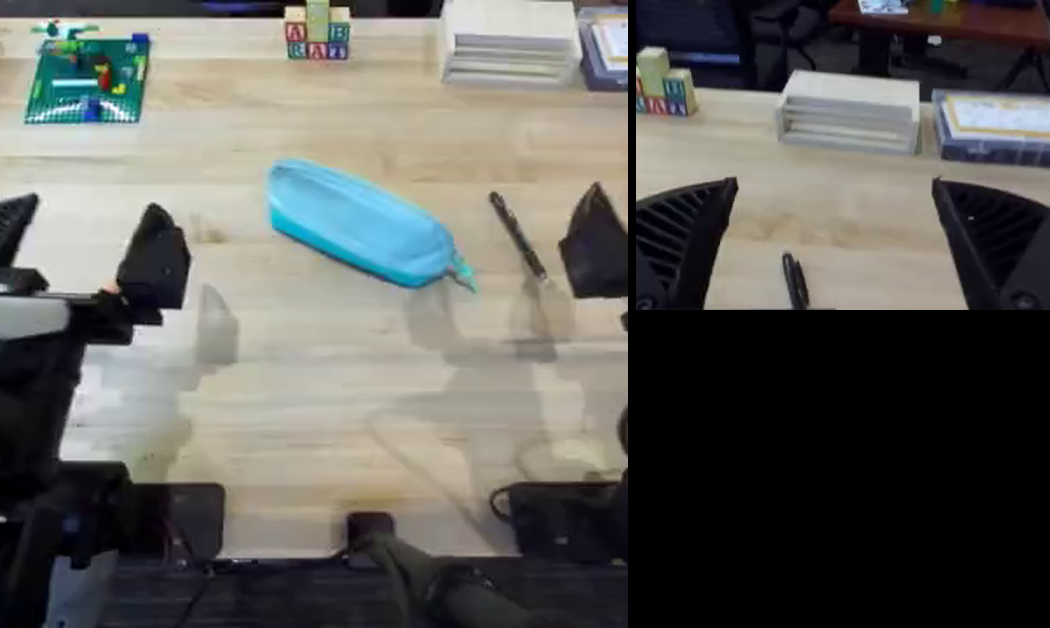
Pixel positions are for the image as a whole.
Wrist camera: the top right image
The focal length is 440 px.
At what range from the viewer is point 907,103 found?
57.7cm

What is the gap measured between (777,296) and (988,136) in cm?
32.3

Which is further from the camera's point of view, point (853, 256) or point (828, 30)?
point (828, 30)

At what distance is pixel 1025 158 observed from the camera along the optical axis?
0.558 meters

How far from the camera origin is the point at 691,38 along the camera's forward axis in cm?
144.6

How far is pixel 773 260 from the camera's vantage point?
422 mm

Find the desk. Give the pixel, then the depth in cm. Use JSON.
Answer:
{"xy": [862, 195], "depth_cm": 50.6}

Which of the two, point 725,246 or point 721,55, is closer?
point 725,246

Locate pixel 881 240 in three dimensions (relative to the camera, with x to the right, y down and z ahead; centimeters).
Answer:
(3.9, 8.7, 45.1)

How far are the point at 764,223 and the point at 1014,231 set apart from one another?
0.352m

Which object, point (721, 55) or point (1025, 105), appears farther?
point (721, 55)

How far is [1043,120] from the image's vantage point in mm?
587

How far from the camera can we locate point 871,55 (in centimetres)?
158.4

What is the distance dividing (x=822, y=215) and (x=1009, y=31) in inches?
44.16

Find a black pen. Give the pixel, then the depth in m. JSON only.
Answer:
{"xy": [795, 281], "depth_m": 0.396}

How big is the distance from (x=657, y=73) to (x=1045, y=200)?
52.0cm

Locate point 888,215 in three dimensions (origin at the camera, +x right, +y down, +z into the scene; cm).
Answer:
(4.9, 6.5, 48.2)

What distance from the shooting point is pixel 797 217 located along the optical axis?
18.55 inches

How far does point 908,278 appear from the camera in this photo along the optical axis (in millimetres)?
413
